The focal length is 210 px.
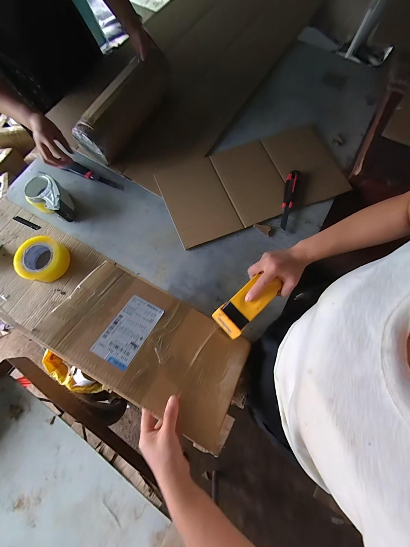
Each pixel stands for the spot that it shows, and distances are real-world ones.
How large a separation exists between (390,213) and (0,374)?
1319mm

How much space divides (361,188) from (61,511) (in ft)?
4.786

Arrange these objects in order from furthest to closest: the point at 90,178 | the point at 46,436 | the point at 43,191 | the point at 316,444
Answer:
the point at 46,436
the point at 90,178
the point at 43,191
the point at 316,444

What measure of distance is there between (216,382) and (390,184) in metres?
0.748

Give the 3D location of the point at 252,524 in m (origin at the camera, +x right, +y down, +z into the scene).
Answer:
(0.244, 1.306, 1.062)

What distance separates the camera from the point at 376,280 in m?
0.200

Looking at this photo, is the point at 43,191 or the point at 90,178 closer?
the point at 43,191

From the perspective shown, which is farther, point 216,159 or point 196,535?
point 216,159

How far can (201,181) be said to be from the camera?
679 mm

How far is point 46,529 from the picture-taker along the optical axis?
2.237 feet

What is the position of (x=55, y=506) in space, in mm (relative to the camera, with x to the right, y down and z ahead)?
(-518, 804, 707)

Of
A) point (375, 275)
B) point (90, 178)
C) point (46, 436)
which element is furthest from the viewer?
point (46, 436)

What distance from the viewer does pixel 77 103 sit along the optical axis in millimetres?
764

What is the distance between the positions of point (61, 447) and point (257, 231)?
3.458ft

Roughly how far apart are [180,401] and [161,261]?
1.213 ft

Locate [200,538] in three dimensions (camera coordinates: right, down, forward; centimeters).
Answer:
(-0.6, 31.8, 24.5)

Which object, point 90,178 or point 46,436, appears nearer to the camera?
point 90,178

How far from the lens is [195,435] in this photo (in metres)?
0.347

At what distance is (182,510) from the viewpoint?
10.26 inches

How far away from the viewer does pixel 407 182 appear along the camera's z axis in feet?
1.994

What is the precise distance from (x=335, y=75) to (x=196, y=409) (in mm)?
1169

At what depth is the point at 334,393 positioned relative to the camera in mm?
179

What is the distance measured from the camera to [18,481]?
728mm
